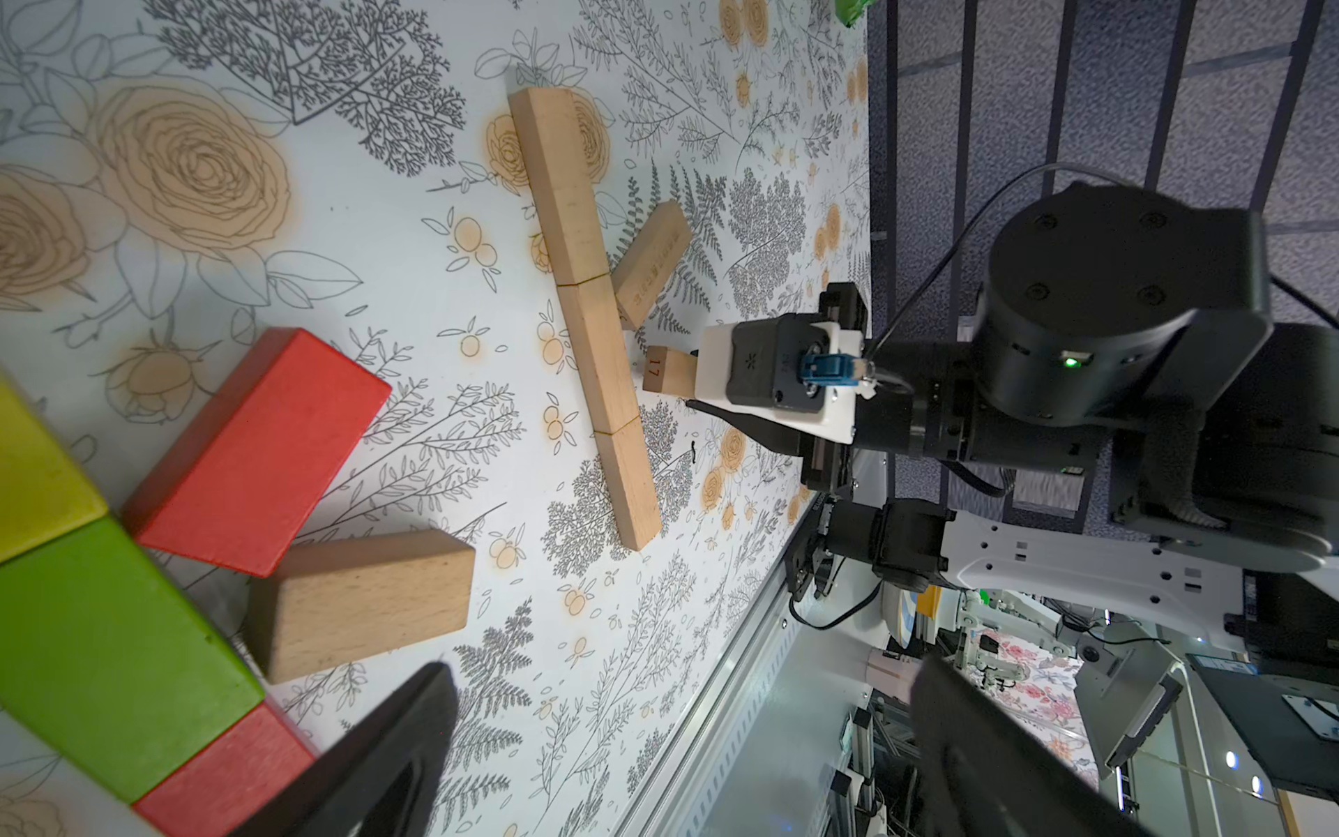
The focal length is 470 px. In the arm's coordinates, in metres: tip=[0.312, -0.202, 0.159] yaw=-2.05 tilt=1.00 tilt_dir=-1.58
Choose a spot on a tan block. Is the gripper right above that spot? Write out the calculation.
Tan block: pixel (356, 597)
Going straight down, the gripper lands at: (413, 560)
Gap right in the image ≈ -0.017 m
Gap up in the image ≈ -0.007 m
Image right, in the arm's axes = (cos(yaw), sin(yaw)) = (cos(-2.05), sin(-2.05)) = (-0.461, -0.887)
Image up, in the arm's axes = (-sin(yaw), cos(yaw)) = (0.887, -0.461)
Move = gap right × image right + gap up × image up = -0.017 × (-0.461, -0.887) + (-0.007) × (0.887, -0.461) = (0.002, 0.018) m
New position = tip + move = (0.312, -0.202) + (0.002, 0.018) = (0.314, -0.184) m
Length of the move = √(0.002² + 0.018²) = 0.018 m
Lined up (within 0.02 m)? 0.018 < 0.02, so yes
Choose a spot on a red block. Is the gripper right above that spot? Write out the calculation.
Red block: pixel (220, 507)
Going straight down, the gripper lands at: (413, 560)
Gap right in the image ≈ -0.046 m
Gap up in the image ≈ 0.027 m
Image right, in the arm's axes = (cos(yaw), sin(yaw)) = (cos(-2.05), sin(-2.05)) = (-0.461, -0.887)
Image up, in the arm's axes = (-sin(yaw), cos(yaw)) = (0.887, -0.461)
Move = gap right × image right + gap up × image up = -0.046 × (-0.461, -0.887) + 0.027 × (0.887, -0.461) = (0.045, 0.028) m
New position = tip + move = (0.312, -0.202) + (0.045, 0.028) = (0.357, -0.174) m
Length of the move = √(0.045² + 0.028²) = 0.053 m
Lined up (within 0.02 m)? 0.053 ≥ 0.02, so no
